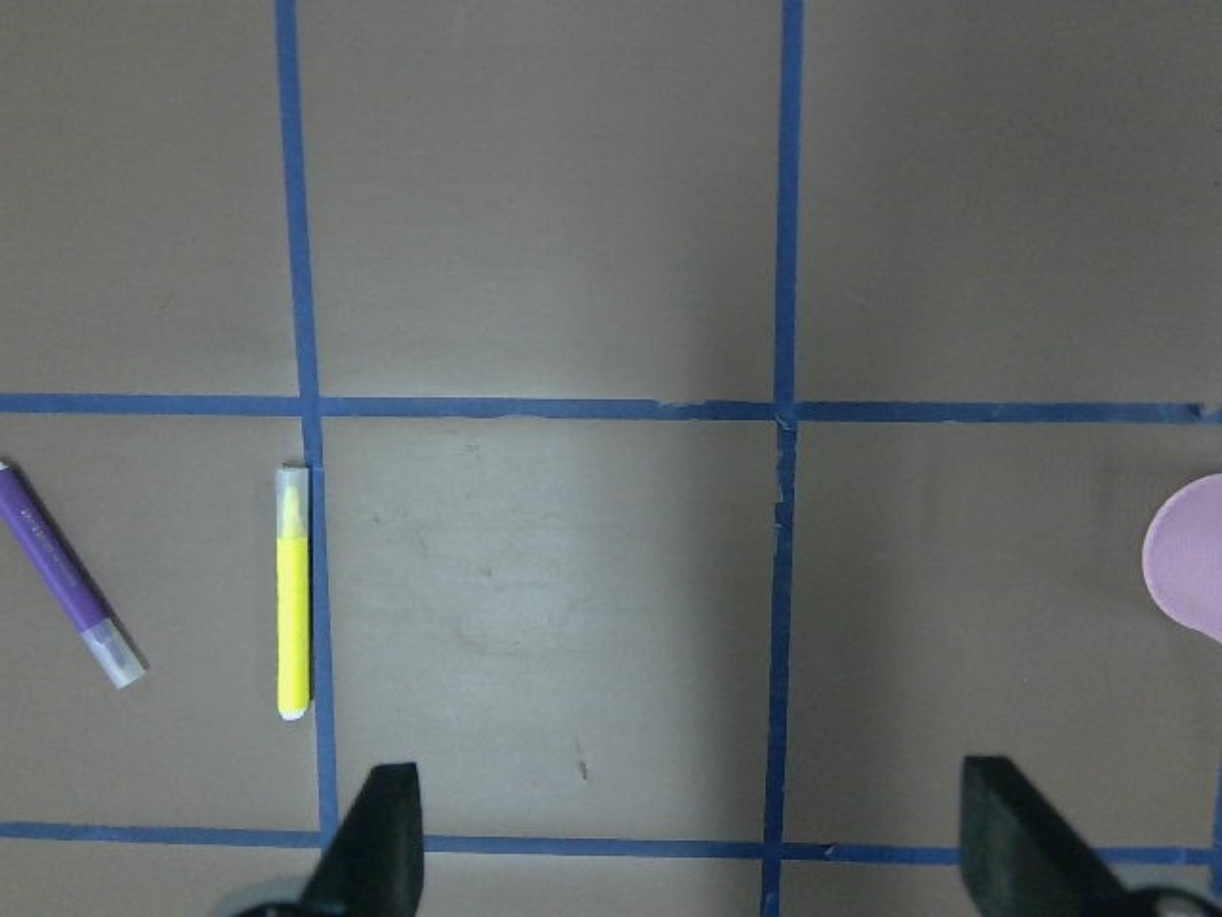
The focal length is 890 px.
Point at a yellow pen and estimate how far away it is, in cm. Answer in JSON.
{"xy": [291, 478], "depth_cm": 44.9}
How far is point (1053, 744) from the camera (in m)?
0.47
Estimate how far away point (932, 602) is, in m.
0.46
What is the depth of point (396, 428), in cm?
45.2
